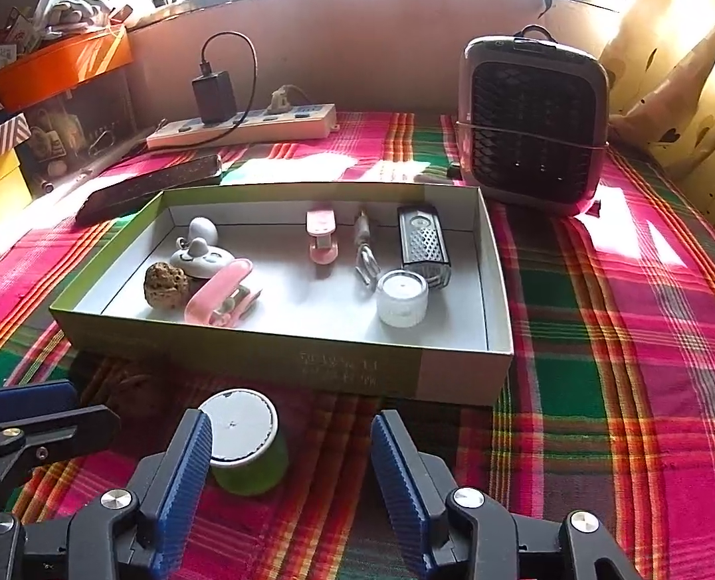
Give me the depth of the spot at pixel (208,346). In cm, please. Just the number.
17.6
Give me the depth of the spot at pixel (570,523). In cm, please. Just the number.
6.8
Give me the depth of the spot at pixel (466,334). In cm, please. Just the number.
20.8
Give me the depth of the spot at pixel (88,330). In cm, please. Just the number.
19.1
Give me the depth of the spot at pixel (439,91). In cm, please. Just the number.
55.5
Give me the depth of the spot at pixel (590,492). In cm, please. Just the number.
13.8
